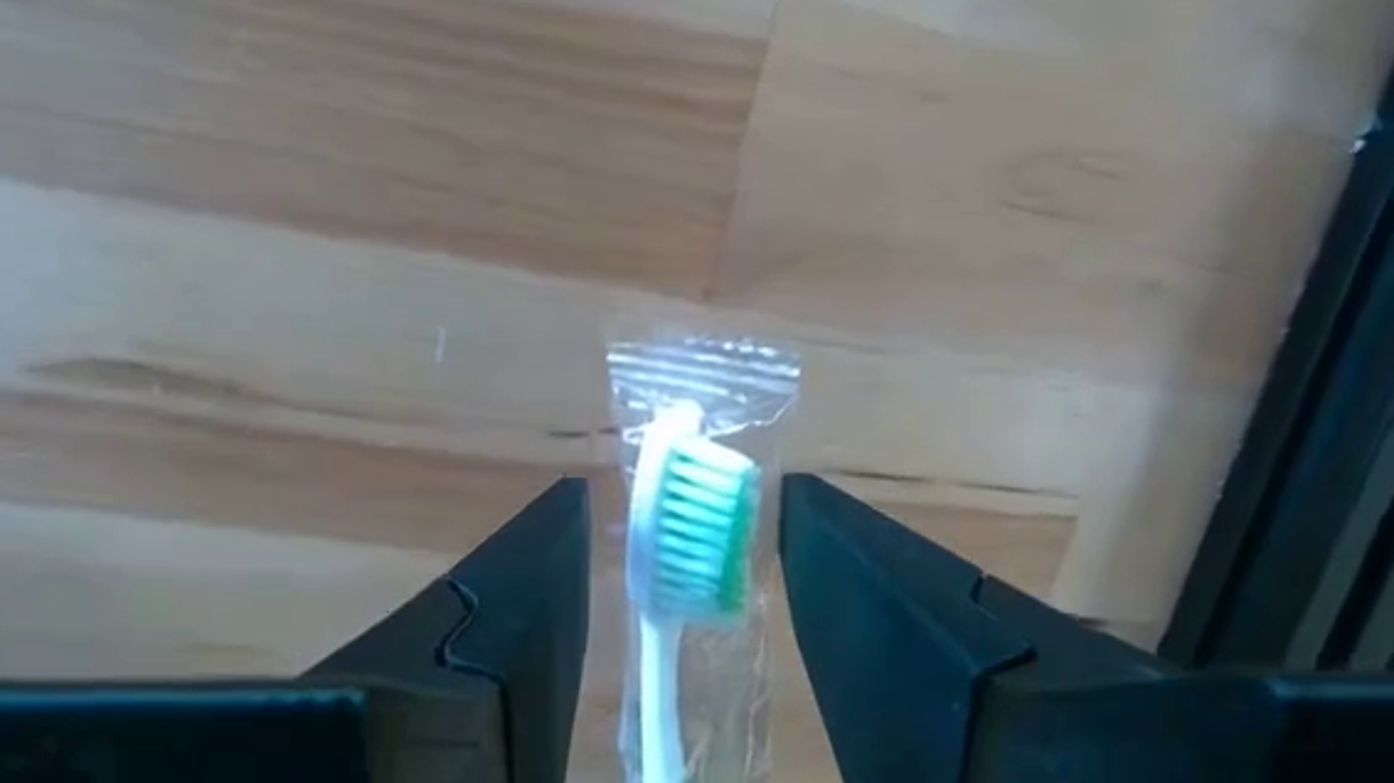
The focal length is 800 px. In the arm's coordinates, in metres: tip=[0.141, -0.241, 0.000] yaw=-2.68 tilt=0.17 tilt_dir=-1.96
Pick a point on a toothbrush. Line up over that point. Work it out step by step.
Toothbrush: at (695, 478)
Where the gripper would land: (686, 479)
Offset right in the image: about 0.001 m
Offset up in the image: about 0.000 m
Image right, in the arm's axes = (cos(yaw), sin(yaw)) = (cos(-2.68), sin(-2.68)) = (-0.895, -0.445)
Image up, in the arm's axes = (-sin(yaw), cos(yaw)) = (0.445, -0.895)
Move = offset right * image right + offset up * image up = 0.001 * (-0.895, -0.445) + 0.000 * (0.445, -0.895) = (-0.001, 0.000) m
Goal = tip + move = (0.141, -0.241) + (-0.001, 0.000) = (0.140, -0.241) m
Distance to move = sqrt((-0.001)^2 + 0.000^2) = 0.001 m
Lined up before the move (within 0.02 m)? 0.001 < 0.02, so yes
